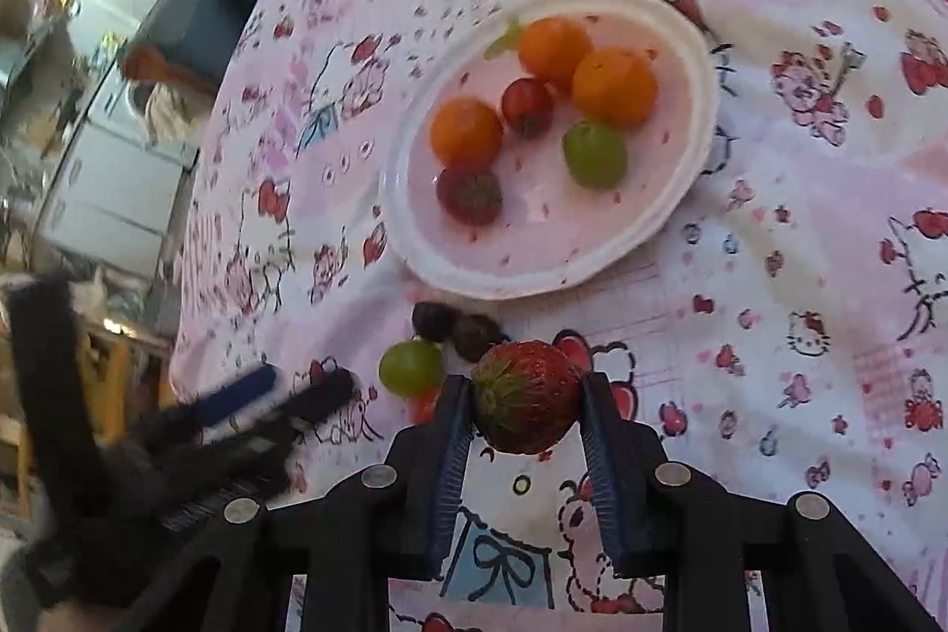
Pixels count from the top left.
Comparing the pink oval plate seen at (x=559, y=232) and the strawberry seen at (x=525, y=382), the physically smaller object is the strawberry.
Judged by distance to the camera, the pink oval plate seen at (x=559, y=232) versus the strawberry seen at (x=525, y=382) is farther.
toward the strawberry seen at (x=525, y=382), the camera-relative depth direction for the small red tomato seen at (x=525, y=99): closer
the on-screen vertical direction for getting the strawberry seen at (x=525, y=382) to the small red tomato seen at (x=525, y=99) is up
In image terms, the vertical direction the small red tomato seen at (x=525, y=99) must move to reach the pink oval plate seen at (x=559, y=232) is down.
